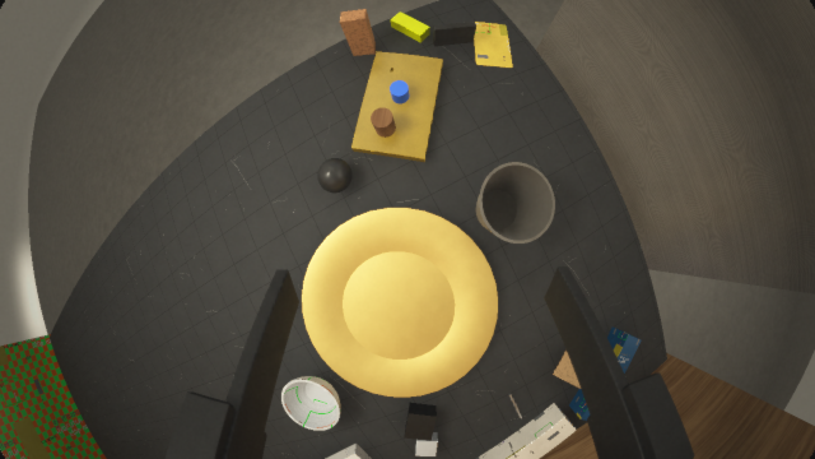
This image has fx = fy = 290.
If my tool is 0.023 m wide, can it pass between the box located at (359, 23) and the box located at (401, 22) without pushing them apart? Yep.
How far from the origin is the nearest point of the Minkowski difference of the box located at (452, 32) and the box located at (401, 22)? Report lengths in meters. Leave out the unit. 0.013
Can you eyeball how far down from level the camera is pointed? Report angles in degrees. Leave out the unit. 86
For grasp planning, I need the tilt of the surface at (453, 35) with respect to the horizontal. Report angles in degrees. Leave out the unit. 89
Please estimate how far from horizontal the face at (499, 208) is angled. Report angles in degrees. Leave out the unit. 0
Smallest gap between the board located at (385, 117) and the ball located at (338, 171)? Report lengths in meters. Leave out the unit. 0.019
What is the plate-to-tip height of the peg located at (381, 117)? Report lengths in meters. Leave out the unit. 0.034
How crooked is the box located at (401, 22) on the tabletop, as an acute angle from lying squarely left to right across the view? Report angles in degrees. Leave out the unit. 39
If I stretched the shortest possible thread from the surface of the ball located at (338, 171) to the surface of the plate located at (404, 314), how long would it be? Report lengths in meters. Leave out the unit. 0.035
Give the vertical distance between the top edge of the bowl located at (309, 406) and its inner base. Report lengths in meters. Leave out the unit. 0.040
